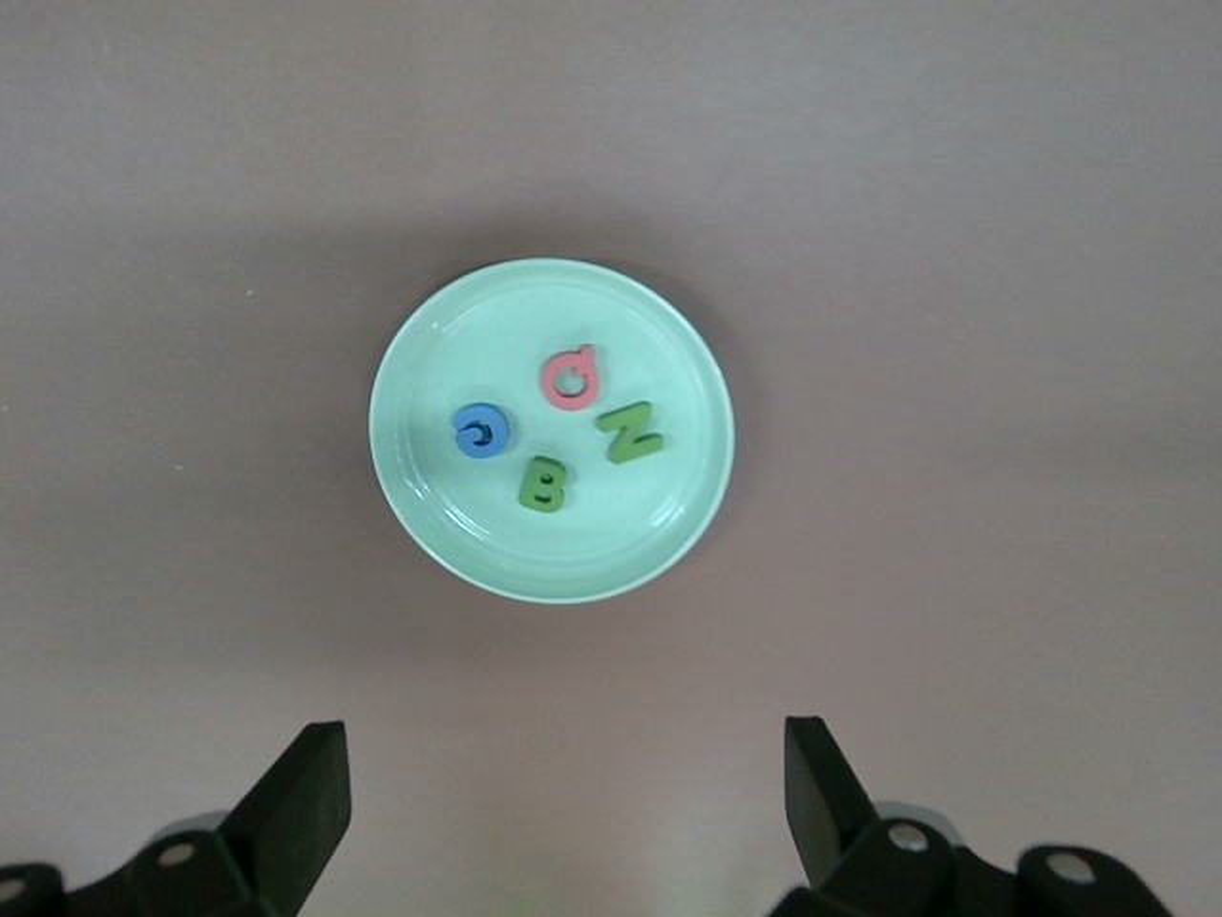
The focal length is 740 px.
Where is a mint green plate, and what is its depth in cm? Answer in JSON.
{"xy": [478, 344], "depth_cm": 40.6}
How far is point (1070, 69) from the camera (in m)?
0.354
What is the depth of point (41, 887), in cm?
9.6
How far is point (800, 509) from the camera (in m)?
0.440
